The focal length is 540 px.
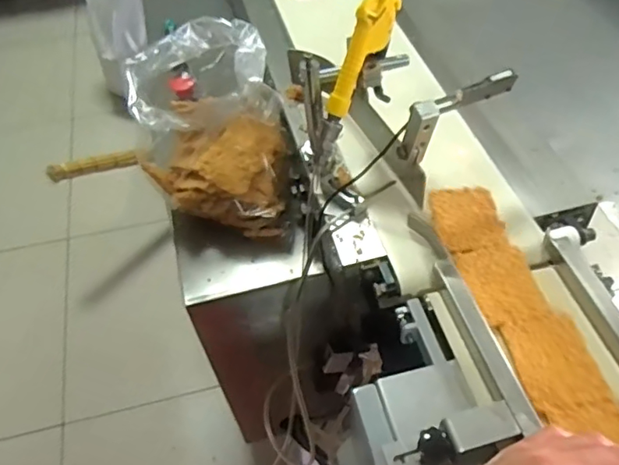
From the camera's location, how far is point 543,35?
0.87 meters

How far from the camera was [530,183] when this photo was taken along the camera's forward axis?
0.61 meters

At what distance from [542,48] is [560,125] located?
212 mm

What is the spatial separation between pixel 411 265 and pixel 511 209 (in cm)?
13.3

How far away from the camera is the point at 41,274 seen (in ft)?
5.08

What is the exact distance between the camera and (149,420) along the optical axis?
121.6 cm

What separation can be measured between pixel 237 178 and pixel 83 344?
0.85m

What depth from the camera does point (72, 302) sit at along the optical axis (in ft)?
4.75

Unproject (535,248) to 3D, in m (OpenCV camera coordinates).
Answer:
(0.233, 0.018, 0.546)

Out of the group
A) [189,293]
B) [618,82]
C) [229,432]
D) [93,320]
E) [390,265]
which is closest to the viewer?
[390,265]

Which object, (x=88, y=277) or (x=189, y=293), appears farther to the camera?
(x=88, y=277)

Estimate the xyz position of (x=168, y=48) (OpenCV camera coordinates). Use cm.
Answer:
(-16.7, -21.5, 70.8)

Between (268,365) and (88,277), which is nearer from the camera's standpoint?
(268,365)

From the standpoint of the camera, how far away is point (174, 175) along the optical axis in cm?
71.9

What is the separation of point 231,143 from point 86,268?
0.97 meters

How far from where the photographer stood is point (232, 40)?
2.385ft

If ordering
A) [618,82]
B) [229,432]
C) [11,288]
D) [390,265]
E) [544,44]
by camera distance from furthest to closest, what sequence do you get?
[11,288], [229,432], [544,44], [618,82], [390,265]

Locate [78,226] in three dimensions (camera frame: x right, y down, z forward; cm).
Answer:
(-64.0, -0.5, 159.7)

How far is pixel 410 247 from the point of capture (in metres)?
0.56

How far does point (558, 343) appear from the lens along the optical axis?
1.489ft

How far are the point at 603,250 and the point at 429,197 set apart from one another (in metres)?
0.19

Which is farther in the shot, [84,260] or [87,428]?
[84,260]

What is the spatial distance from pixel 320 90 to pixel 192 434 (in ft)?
2.81
